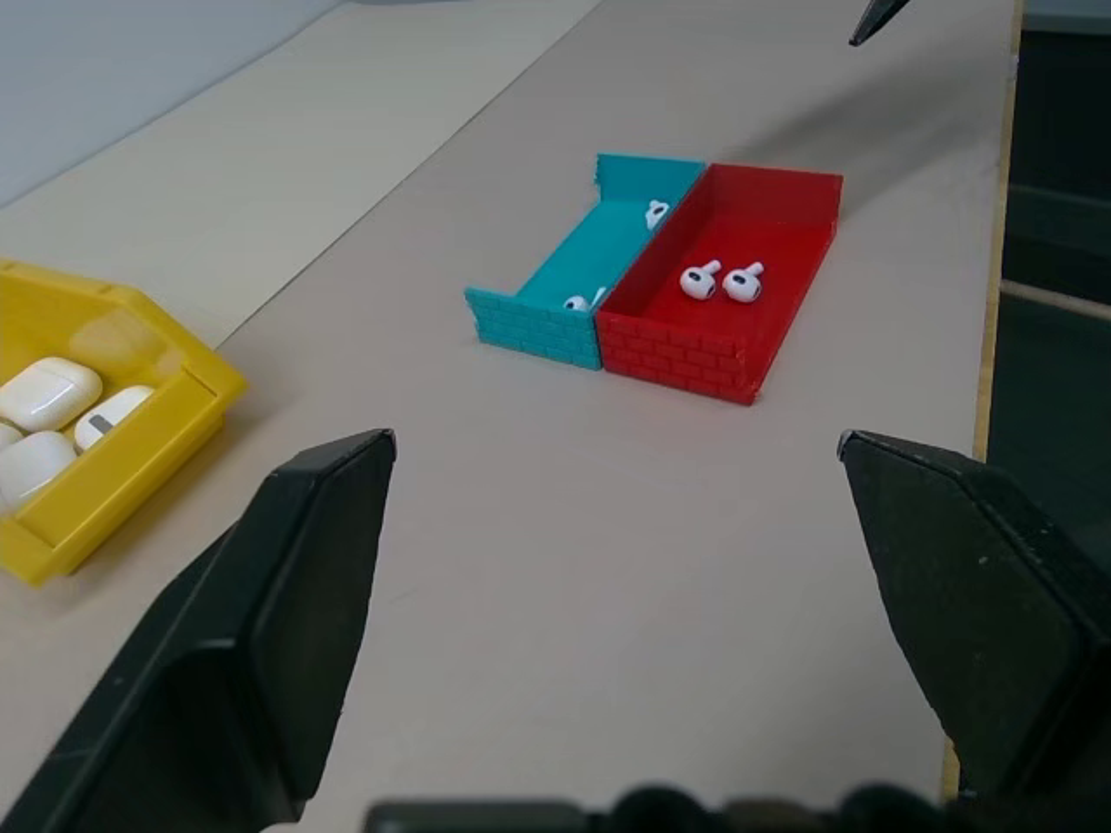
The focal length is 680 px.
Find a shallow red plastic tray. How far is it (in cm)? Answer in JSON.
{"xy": [742, 216], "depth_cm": 38.5}
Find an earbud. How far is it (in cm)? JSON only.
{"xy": [742, 287], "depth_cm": 32.3}
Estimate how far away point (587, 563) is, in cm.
25.0
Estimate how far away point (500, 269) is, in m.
0.390
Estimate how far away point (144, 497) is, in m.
0.301
